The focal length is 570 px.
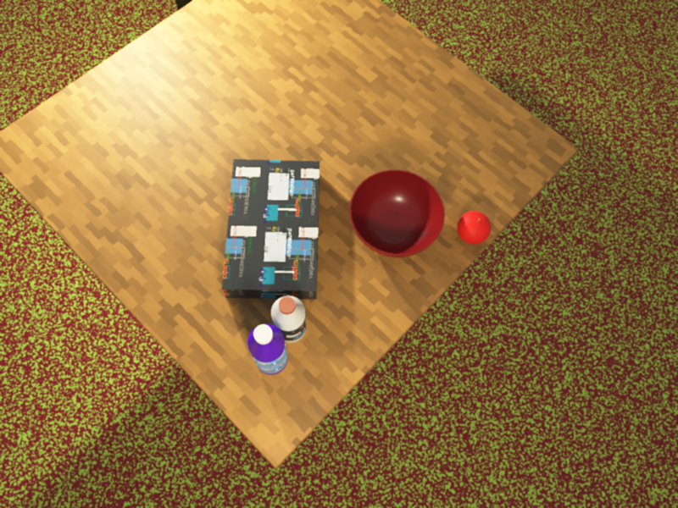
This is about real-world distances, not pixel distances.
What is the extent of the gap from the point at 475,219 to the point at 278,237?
0.412 metres

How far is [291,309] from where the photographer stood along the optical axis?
3.289 ft

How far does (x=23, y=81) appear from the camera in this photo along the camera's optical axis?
7.895 ft

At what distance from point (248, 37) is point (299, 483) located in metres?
1.363

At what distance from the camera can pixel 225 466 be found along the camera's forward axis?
186.3 centimetres

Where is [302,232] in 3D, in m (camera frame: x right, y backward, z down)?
(-0.074, -1.171, -0.045)

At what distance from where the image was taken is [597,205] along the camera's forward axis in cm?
228.2

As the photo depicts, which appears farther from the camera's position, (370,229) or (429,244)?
(370,229)

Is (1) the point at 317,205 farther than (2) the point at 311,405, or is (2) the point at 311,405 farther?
(1) the point at 317,205

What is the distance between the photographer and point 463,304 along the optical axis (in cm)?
210.3

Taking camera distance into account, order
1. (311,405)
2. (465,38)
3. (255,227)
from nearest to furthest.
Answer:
(311,405) → (255,227) → (465,38)

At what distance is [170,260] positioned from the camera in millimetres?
1197

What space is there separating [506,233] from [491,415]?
27.63 inches

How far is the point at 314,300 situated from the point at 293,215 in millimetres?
183

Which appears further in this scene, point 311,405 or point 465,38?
point 465,38

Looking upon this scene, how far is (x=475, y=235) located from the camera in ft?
3.888

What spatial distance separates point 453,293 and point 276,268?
1.131 metres

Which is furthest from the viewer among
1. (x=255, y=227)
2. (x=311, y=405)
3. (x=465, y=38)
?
(x=465, y=38)

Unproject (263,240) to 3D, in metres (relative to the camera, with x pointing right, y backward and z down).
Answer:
(-0.155, -1.161, -0.027)

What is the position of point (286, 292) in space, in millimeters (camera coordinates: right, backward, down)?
(-104, -1134, 77)

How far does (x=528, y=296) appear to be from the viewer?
212.4 cm

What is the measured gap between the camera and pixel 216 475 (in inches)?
72.91

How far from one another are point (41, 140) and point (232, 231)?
0.523 metres
